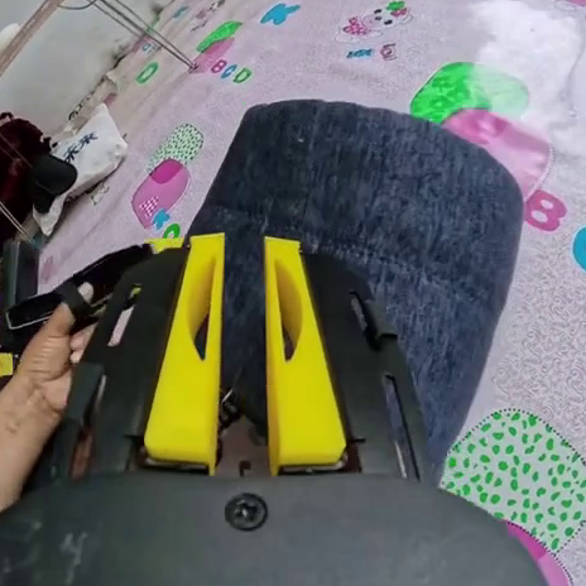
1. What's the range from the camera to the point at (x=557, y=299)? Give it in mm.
I'd estimate 352mm.
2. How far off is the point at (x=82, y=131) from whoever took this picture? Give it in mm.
Estimated at 963mm.
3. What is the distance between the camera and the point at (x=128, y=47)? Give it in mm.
1475mm, roughly.
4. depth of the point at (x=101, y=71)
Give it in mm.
Close to 1479mm.
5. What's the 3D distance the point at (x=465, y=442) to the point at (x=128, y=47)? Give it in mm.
I'd say 2155mm.
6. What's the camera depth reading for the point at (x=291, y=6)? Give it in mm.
About 837mm.
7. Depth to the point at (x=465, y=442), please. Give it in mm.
It's roughly 355mm from the lens.
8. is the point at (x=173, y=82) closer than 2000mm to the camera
Yes
